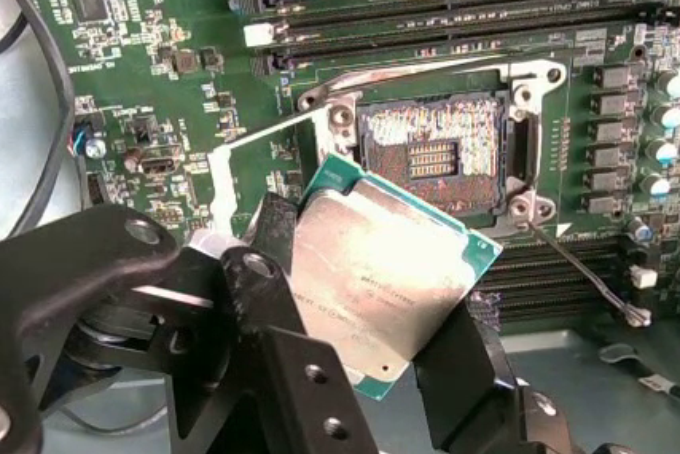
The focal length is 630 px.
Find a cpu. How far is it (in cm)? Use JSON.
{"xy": [384, 273], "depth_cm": 14.3}
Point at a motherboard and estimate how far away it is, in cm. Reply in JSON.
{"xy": [139, 61], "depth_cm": 23.6}
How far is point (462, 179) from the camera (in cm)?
25.9
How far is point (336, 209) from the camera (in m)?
0.135
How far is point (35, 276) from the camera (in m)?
0.087
